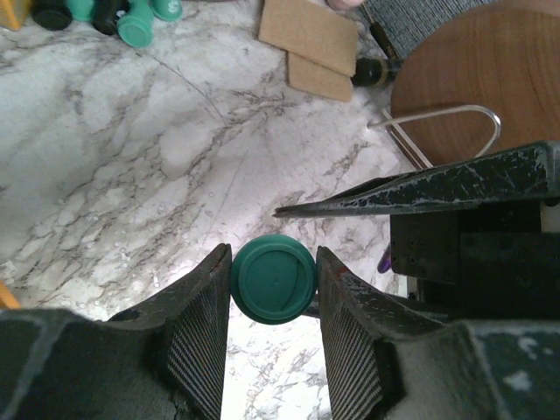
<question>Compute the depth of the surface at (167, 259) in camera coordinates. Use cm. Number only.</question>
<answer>34.8</answer>
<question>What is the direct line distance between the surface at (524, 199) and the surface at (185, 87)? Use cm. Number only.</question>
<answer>37.2</answer>
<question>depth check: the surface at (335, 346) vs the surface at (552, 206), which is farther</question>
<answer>surface at (552, 206)</answer>
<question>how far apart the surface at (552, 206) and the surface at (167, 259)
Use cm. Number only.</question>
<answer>31.3</answer>
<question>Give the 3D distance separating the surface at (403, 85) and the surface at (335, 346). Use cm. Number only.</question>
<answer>44.1</answer>
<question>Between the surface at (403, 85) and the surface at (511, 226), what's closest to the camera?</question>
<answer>surface at (511, 226)</answer>
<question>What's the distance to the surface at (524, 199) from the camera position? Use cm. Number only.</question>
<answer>13.2</answer>
